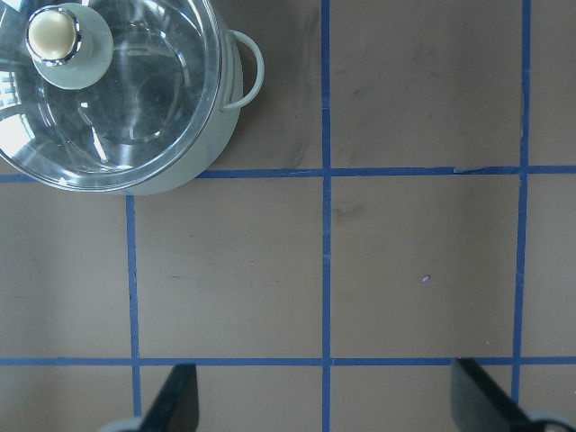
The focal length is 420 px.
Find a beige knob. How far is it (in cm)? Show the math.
Pixel: (50, 31)
Edges: (28, 35), (76, 35)
Apparent span = 76 - 28 = 48 px
True span: about 3.6 cm
Distance from the camera = focal length * true span / apparent span = 420 * 3.6 / 48 = 31.5 cm
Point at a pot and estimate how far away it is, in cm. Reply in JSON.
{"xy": [88, 107], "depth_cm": 42.5}
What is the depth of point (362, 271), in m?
0.513
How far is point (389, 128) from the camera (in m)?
0.497
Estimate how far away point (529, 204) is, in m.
0.500
